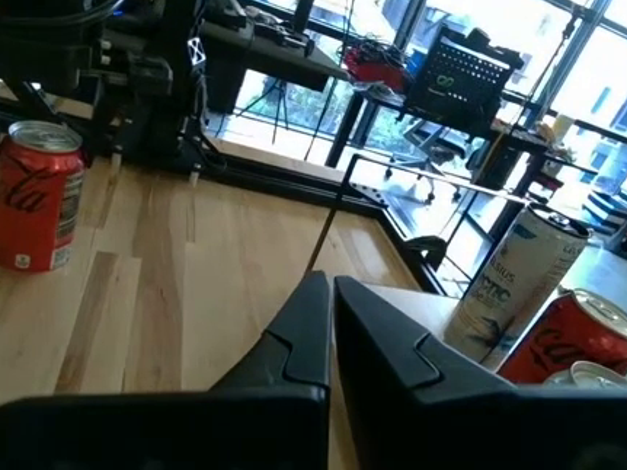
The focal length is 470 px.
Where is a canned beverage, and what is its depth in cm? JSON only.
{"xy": [584, 370], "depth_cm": 26.4}
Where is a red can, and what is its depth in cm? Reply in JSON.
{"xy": [41, 165], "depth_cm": 36.5}
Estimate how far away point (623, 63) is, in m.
4.18
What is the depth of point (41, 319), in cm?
37.4
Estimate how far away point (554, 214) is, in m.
0.41
